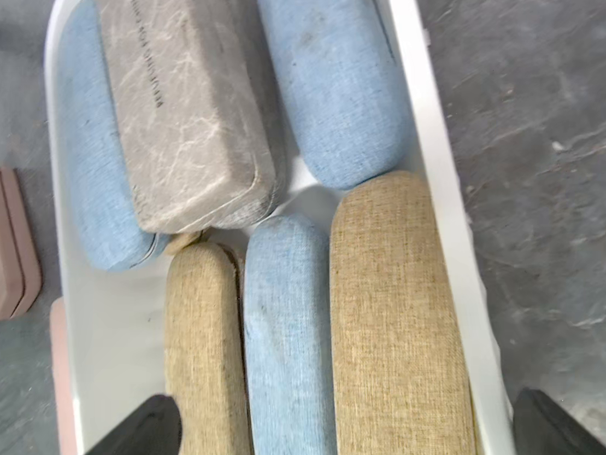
Input: Which direction, right or left, takes the gripper farther from the blue case at <117, 245>?
Output: right
Input: Compared with the white tub at <113, 304>, is the gripper farther left? Reply YES or NO.
Output: NO
